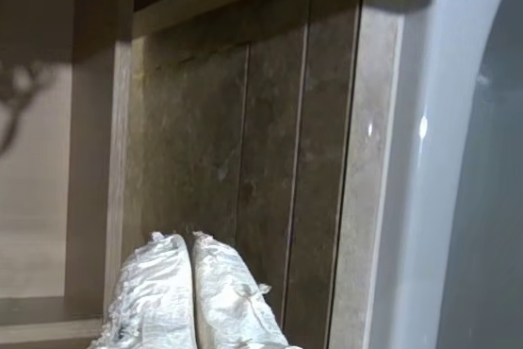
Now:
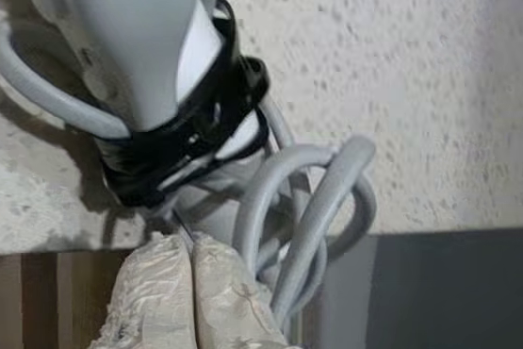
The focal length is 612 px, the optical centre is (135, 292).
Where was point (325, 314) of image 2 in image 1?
[419, 119]
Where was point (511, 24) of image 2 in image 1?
out of view
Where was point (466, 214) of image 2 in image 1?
out of view
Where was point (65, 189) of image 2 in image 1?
out of view
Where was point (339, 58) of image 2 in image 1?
out of view
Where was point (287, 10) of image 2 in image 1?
out of view
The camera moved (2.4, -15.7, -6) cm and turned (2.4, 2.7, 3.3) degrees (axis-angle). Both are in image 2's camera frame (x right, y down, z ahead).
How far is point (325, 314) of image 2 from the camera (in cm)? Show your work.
In image 1: (419, 119)
Lens distortion: small
With the camera's turn undone = (419, 119) rotated by (-2.4, -2.7, -3.3) degrees = (372, 135)
Disparity in y = 135 − 314 = -179 px
Pixels from centre = 135 − 292 = -157 px
Depth = (focal length × move down − pixels from centre × move ahead) / disparity = (612 × (-15.7) − (-157) × (-6)) / (-179) = (-9608.4 − 942) / (-179) = -10550.4 / (-179) = 58.9 cm
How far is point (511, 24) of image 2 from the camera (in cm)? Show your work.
In image 1: out of view, so can't triangulate
Estimated depth ≈ 27.8 cm
